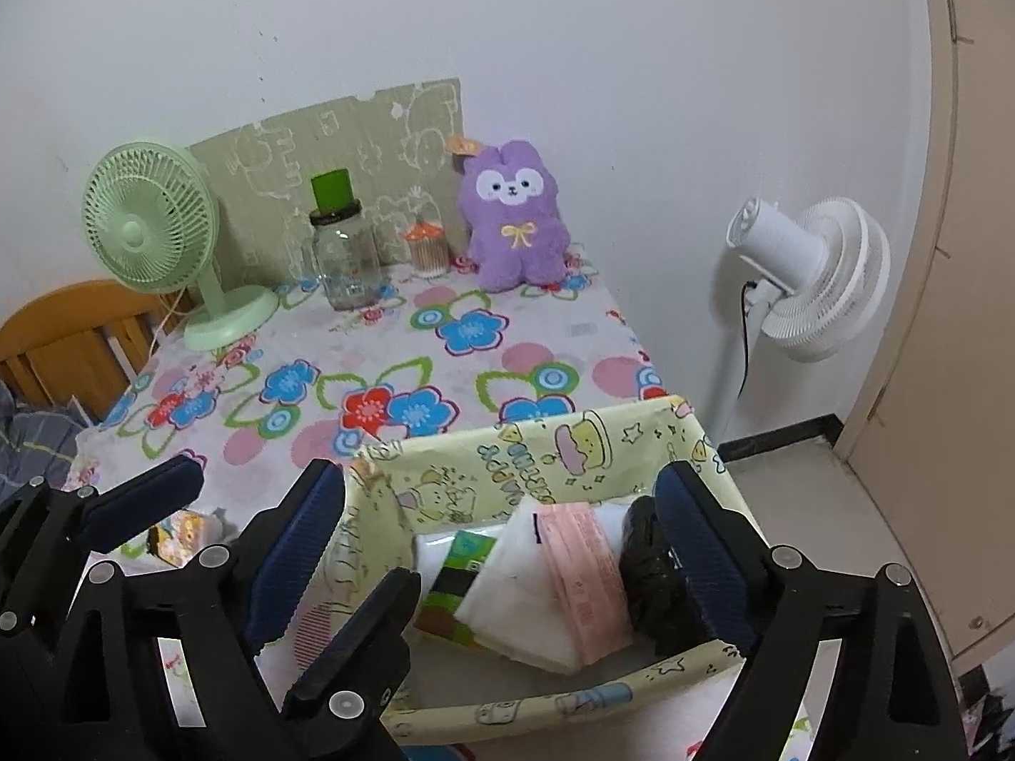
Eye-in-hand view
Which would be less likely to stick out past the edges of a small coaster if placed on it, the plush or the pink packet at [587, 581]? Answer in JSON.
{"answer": "the pink packet"}

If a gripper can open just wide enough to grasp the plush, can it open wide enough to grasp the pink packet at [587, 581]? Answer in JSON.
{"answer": "yes"}

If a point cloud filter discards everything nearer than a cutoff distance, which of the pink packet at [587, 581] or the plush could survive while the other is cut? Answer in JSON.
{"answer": "the plush"}

